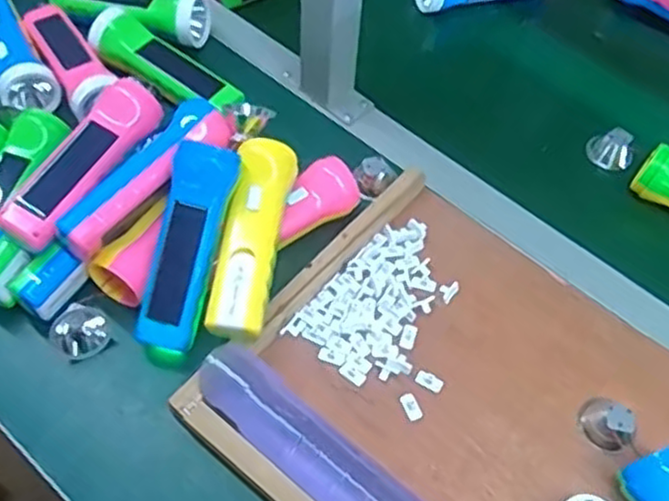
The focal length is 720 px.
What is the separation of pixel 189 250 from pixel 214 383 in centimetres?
10.0

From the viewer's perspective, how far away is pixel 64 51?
0.729 metres

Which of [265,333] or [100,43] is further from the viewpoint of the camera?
[100,43]

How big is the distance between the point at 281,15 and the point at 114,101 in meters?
0.304

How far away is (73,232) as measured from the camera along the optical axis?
20.55 inches

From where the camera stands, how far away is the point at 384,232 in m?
0.614

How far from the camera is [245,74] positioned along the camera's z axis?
78.8cm

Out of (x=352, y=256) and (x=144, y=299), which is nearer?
(x=144, y=299)

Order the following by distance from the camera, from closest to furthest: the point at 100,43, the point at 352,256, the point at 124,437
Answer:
the point at 124,437 → the point at 352,256 → the point at 100,43

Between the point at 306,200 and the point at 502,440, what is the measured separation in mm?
244

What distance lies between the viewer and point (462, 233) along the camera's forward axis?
0.622 metres

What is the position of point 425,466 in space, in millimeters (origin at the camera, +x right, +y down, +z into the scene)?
(65, 155, 508)

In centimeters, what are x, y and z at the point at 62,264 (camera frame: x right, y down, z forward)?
(-21.0, 1.1, 55.7)

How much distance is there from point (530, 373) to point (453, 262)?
113 millimetres

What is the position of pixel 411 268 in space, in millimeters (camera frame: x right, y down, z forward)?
(64, 15, 599)

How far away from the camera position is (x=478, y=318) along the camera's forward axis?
57.4cm

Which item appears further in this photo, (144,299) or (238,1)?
(238,1)

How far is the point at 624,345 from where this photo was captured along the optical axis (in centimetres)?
57.1

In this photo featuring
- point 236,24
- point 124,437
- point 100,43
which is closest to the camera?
point 124,437

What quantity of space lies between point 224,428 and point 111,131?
0.259 meters

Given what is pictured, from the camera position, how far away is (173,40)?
2.419ft

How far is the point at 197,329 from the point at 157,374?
0.154 feet

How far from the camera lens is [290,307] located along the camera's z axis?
56.3 centimetres
